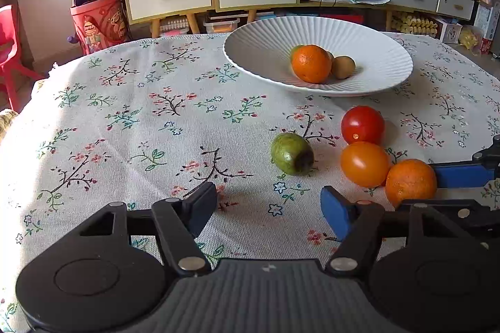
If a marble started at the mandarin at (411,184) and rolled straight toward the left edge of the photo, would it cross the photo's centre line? yes
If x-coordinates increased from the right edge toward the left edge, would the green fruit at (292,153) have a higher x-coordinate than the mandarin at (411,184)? yes
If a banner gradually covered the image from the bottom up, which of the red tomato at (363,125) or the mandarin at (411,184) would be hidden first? the mandarin
